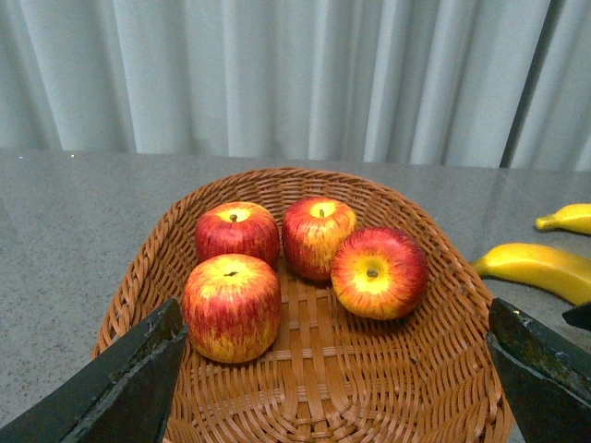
In tool coordinates, the vertical delta from the gripper's pointing axis to the wicker basket at pixel 342,377 is 144 millimeters down.
With the gripper as reference, the banana at pixel 559,271 sits to the right.
For the fingertips to be even with the wicker basket at pixel 342,377, the arm must advance 88 millimeters.
The wicker basket at pixel 342,377 is positioned to the gripper's right.
The left/right displacement of the streaked apple at pixel 380,268 relative to the tool tip is 51 millimeters to the right.
Looking down the gripper's axis, the fingertips are behind the banana at pixel 559,271 by 196 millimeters.
